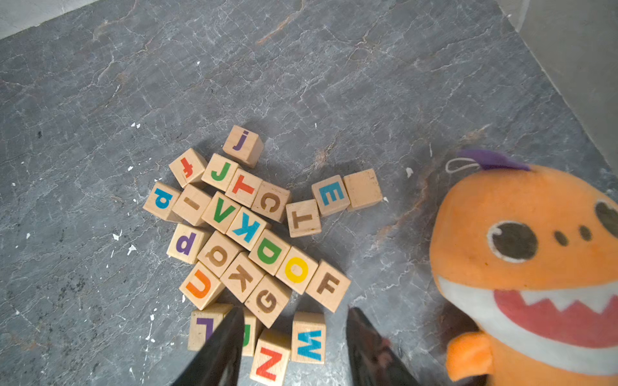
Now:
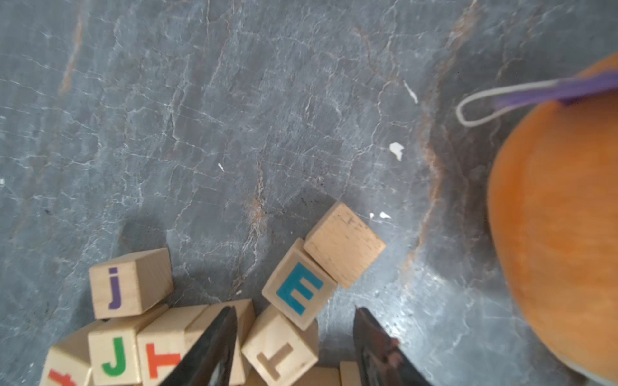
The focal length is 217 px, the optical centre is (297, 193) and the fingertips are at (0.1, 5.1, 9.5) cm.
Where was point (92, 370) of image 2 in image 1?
[205, 170]
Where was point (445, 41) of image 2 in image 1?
[459, 137]
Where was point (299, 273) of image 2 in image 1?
[335, 187]
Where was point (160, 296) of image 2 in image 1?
[251, 164]
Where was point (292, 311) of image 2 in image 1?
[321, 202]
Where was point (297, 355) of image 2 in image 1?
[312, 223]
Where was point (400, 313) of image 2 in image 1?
[367, 253]
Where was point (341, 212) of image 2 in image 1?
[370, 172]
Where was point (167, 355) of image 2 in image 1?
[247, 186]
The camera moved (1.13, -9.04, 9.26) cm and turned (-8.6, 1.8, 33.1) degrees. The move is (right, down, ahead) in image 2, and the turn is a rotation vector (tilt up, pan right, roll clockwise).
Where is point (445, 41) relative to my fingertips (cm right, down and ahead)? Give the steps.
Match in image 1: (459, 137)
Lens distortion: small, but non-square pixels can throw off triangulation
Depth by eye ~ 13.1 cm
Right of the camera ~ 9.0 cm
Down from the camera ~ -8.6 cm
From the fingertips = (right, down, depth) - fingertips = (9.0, -8.6, 13.1) - (0.1, 5.1, 9.5) = (8.9, -13.7, 3.6) cm
Would closing now pinch that exact spot? no
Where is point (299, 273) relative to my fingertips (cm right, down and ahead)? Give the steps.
Match in image 1: (335, 187)
Lens distortion: small
With the camera's turn undone = (335, 187) rotated by (8.6, -1.8, -33.1) degrees = (310, 138)
Parallax in y = 138 - 273 = -135 px
Pixels from centre = 138 - 193 = -55 px
Depth = (focal length * move down - pixels from centre * move ahead) / parallax = (217 * (-9.04) - (-55) * 9.26) / (-135) = (-1961.68 - (-509.3)) / (-135) = -1452.38 / (-135) = 10.8 cm
Right of the camera ~ 0.1 cm
Down from the camera ~ 3.7 cm
From the fingertips = (right, down, depth) - fingertips = (0.1, 3.7, 10.8) - (0.1, 5.1, 9.5) = (0.0, -1.4, 1.3) cm
Would closing now pinch that exact spot? no
